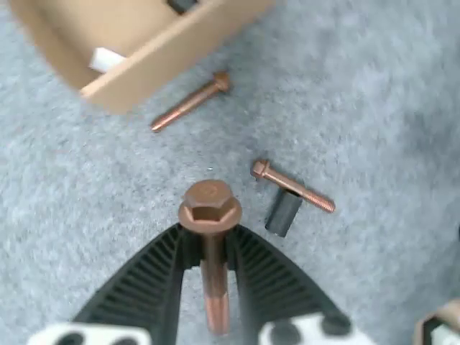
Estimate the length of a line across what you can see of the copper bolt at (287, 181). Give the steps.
Actual size ≈ 7.4 cm
Endpoints: (254, 165), (334, 204)
Size in pixels = √((334 - 254)² + (204 - 165)²) = 89 px
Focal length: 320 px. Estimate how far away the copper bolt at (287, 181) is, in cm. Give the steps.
Distance from the camera = focal length · actual size / size in pixels = 320 · 7.4 / 89 = 26.6 cm
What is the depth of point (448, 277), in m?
0.27
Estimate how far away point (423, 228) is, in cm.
27.1
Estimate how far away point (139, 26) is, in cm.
26.9
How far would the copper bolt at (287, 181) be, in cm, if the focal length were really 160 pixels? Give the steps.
Distance from the camera = focal length · actual size / size in pixels = 160 · 7.4 / 89 = 13.3 cm
